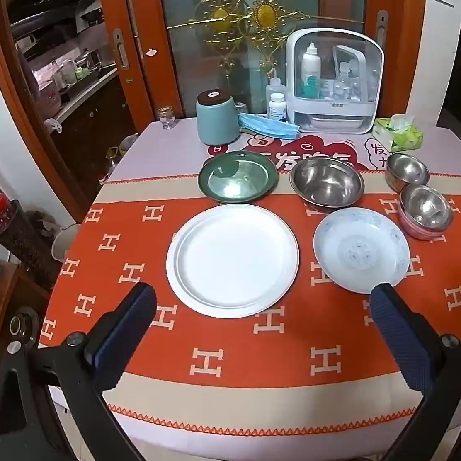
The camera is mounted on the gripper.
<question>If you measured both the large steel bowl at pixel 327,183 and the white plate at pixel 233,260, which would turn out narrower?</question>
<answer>large steel bowl</answer>
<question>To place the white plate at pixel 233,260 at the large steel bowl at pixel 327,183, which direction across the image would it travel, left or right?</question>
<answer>right</answer>
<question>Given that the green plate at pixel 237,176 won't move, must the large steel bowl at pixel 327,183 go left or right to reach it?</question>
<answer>left</answer>
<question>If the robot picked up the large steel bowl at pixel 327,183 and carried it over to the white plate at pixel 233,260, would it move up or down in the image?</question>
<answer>down</answer>
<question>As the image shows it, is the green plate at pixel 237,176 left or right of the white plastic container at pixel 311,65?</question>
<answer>left</answer>
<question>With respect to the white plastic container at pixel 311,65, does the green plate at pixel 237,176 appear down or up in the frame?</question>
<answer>down</answer>
